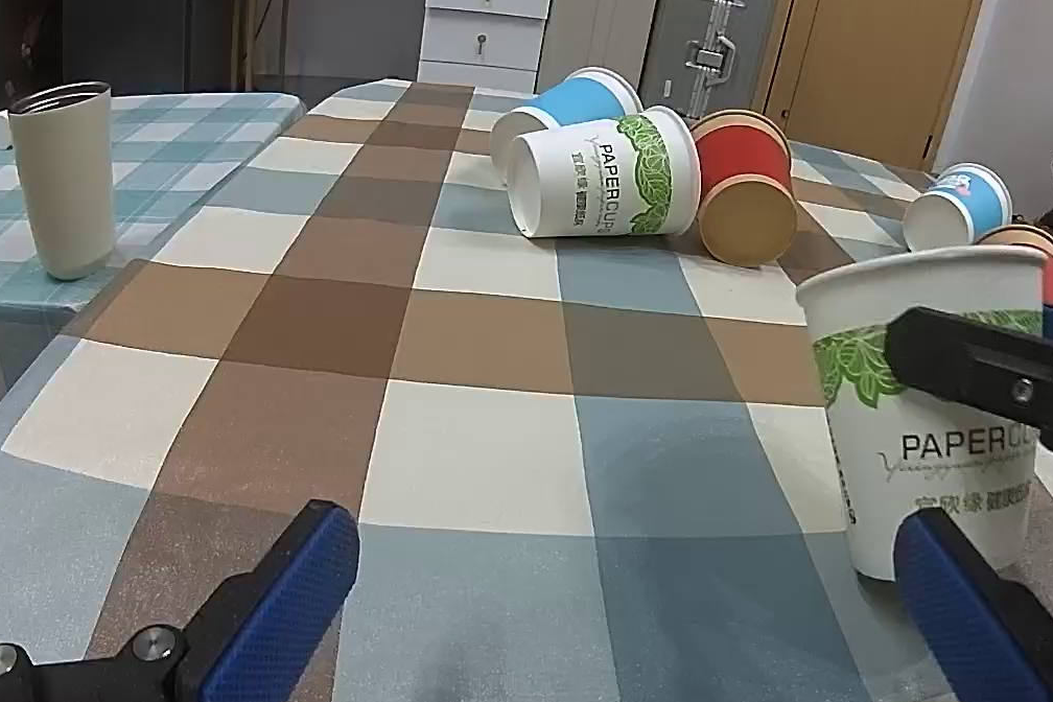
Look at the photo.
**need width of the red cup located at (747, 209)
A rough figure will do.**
Roughly 0.05 metres.

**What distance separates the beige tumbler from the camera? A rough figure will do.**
Close to 0.40 metres.

